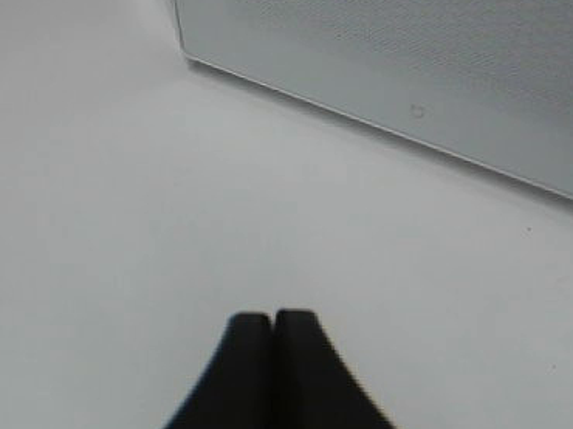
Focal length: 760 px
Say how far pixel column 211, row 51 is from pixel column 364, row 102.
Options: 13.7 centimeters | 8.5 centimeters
13.7 centimeters
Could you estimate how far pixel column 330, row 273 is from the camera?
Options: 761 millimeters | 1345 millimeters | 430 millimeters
430 millimeters
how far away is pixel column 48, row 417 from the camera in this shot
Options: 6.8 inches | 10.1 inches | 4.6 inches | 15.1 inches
15.1 inches
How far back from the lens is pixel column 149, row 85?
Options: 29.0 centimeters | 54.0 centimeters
54.0 centimeters
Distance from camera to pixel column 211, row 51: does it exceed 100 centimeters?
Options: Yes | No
No
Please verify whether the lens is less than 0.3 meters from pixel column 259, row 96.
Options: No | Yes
No
